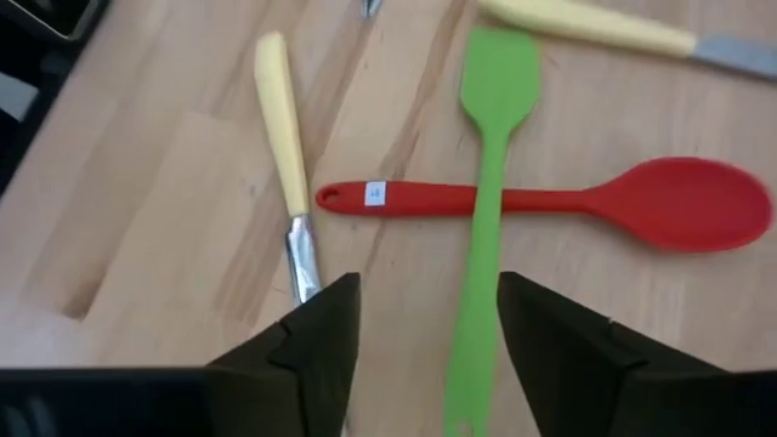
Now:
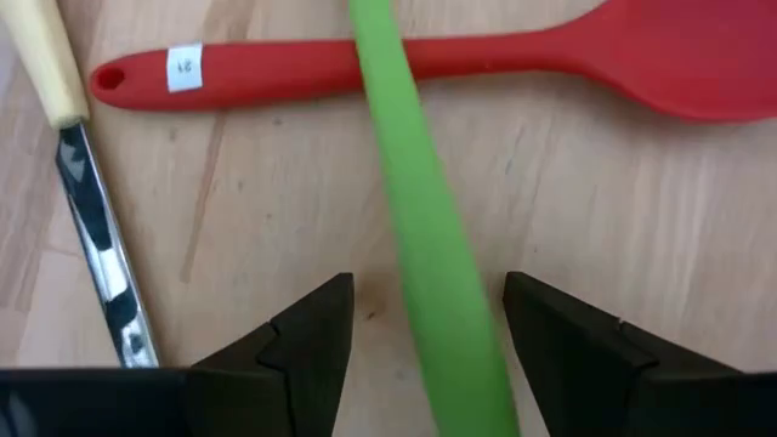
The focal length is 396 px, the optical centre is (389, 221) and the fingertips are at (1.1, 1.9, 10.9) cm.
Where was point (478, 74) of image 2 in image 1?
[541, 211]
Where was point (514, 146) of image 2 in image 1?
[562, 256]
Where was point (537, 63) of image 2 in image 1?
[576, 208]
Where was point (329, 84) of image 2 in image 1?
[454, 209]
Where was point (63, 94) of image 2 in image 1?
[301, 198]
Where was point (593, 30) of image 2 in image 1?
[612, 195]
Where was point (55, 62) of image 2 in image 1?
[299, 180]
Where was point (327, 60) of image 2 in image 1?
[457, 196]
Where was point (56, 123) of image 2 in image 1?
[293, 214]
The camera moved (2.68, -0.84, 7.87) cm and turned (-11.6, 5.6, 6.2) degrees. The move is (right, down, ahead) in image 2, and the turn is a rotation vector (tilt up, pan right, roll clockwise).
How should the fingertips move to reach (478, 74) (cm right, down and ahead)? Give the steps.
In image 1: (541, 211)
Lens distortion: small
Without the rotation = (541, 211) rotated by (11.6, -5.6, -6.2) degrees = (496, 117)
Parallax in y = 117 − 74 = 43 px
Pixels from centre = 117 − 221 = -104 px
Depth = (focal length × move down − pixels from centre × move ahead) ÷ parallax = (396 × (-0.84) − (-104) × 7.87) ÷ 43 = (-332.64 − (-818.48)) ÷ 43 = 485.84 ÷ 43 = 11.3 cm
Right of the camera = (x − centre x) × depth ÷ focal length = (478 − 389) × 11.3 ÷ 396 = 2.5 cm
Down from the camera = (y − centre y) × depth ÷ focal length = (74 − 221) × 11.3 ÷ 396 = -4.2 cm
Offset = (right, down, depth) − fingertips = (2.5, -4.2, 11.3) − (1.1, 1.9, 10.9) = (1.4, -6.1, 0.4) cm
If I closed now, would that point be between the fingertips? no
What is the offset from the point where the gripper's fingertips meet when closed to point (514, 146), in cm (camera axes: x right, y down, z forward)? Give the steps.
In image 1: (562, 256)
Lens distortion: small
Without the rotation = (562, 256) rotated by (11.6, -5.6, -6.2) degrees = (517, 159)
Parallax in y = 159 − 146 = 13 px
Pixels from centre = 159 − 221 = -62 px
Depth = (focal length × move down − pixels from centre × move ahead) ÷ parallax = (396 × (-0.84) − (-62) × 7.87) ÷ 13 = (-332.64 − (-487.94)) ÷ 13 = 155.3 ÷ 13 = 11.9 cm
Right of the camera = (x − centre x) × depth ÷ focal length = (514 − 389) × 11.9 ÷ 396 = 3.8 cm
Down from the camera = (y − centre y) × depth ÷ focal length = (146 − 221) × 11.9 ÷ 396 = -2.3 cm
Offset = (right, down, depth) − fingertips = (3.8, -2.3, 11.9) − (1.1, 1.9, 10.9) = (2.7, -4.2, 1.0) cm
If I closed now, would that point be between the fingertips? no
